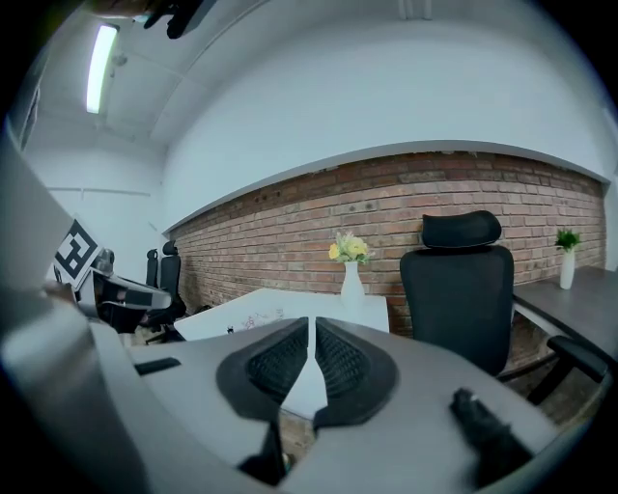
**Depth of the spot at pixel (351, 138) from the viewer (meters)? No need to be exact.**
Roughly 0.56 meters.

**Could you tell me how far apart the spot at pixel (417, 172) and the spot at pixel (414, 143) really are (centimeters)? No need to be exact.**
About 15 centimeters apart.

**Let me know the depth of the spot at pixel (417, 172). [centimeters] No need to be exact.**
The spot at pixel (417, 172) sits about 57 centimeters away.

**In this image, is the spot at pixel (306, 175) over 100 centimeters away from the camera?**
No

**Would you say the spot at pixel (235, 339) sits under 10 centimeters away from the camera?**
Yes

